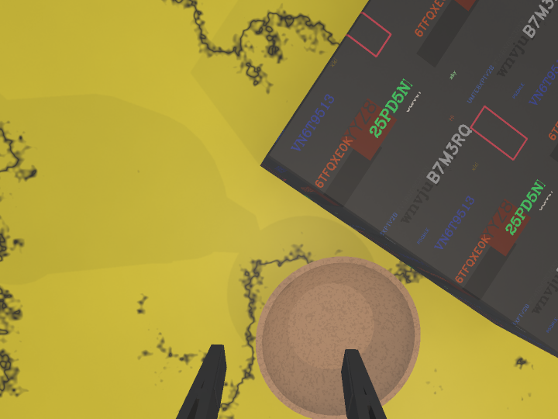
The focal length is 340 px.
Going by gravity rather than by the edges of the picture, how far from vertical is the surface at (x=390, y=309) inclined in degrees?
~44 deg

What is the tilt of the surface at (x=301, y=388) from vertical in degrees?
~42 deg

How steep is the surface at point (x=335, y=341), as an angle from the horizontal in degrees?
~0 deg

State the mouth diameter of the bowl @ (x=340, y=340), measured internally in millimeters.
~76 millimeters

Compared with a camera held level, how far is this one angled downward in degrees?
~83 deg

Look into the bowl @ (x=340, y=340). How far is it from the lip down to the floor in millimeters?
~16 millimeters

